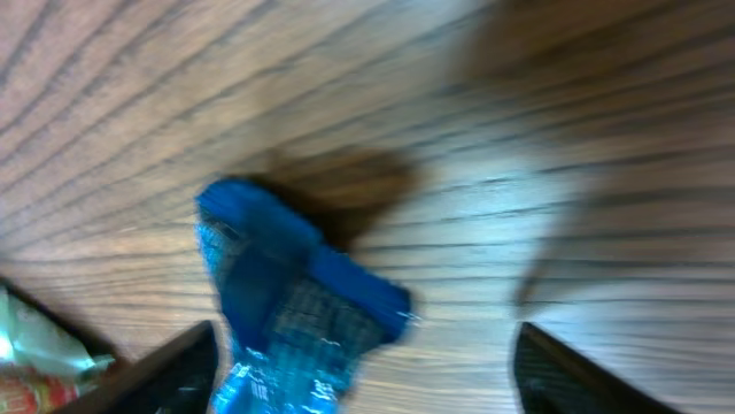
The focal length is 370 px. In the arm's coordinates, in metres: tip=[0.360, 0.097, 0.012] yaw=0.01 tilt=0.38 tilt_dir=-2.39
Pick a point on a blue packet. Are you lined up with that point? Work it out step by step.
Blue packet: pixel (312, 311)
Where the gripper would land: (363, 342)
Gap right in the image ~ -0.011 m
Gap up in the image ~ 0.017 m
Image right, in the arm's axes = (cos(yaw), sin(yaw)) = (cos(0.01), sin(0.01)) = (1.000, 0.010)
Image up, in the arm's axes = (-sin(yaw), cos(yaw)) = (-0.010, 1.000)
Move = gap right * image right + gap up * image up = -0.011 * (1.000, 0.010) + 0.017 * (-0.010, 1.000) = (-0.011, 0.017) m
Target = tip + move = (0.360, 0.097) + (-0.011, 0.017) = (0.349, 0.114) m
Length of the move = sqrt((-0.011)**2 + 0.017**2) = 0.02025 m
Lined up (within 0.02 m)? 0.02025 >= 0.02, so no
